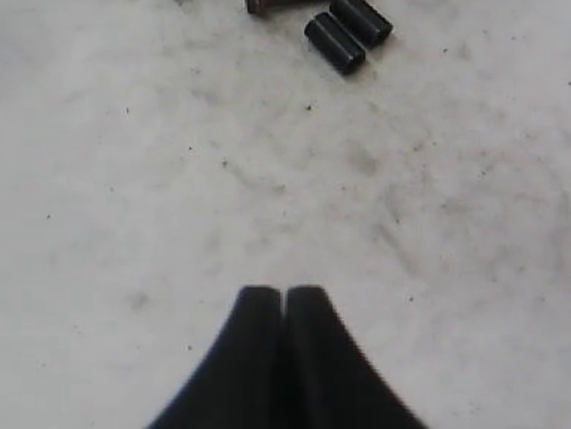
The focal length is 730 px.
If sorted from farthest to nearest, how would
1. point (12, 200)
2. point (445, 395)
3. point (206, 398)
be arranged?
point (12, 200) → point (445, 395) → point (206, 398)

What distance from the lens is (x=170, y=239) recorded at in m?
0.375

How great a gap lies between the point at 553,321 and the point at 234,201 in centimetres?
16.6

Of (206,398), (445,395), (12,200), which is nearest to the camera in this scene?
(206,398)

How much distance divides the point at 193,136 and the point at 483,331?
177 millimetres

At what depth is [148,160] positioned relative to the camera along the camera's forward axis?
0.387m

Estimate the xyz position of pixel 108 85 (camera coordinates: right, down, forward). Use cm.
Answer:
(-9.8, -7.1, 40.0)

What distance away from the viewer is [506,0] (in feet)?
1.343

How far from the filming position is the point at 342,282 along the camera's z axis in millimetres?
367

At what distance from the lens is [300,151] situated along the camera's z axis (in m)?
0.387

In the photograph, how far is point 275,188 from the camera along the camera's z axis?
0.381 m

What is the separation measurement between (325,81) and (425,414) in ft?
0.580

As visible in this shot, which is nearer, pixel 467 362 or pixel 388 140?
pixel 467 362

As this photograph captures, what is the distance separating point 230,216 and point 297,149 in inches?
1.98

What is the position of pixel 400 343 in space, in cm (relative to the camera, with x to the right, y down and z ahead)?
(5.5, 6.1, 35.8)

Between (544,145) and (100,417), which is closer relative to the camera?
(100,417)

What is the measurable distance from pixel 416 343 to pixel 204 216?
12.1 cm

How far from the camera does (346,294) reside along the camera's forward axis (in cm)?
36.5

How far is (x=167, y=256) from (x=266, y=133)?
8.3 cm

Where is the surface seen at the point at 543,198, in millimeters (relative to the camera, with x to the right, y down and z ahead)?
(131, -8, 376)

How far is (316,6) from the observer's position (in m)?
0.412

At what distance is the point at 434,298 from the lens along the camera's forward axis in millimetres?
363

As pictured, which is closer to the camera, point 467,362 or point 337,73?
point 467,362
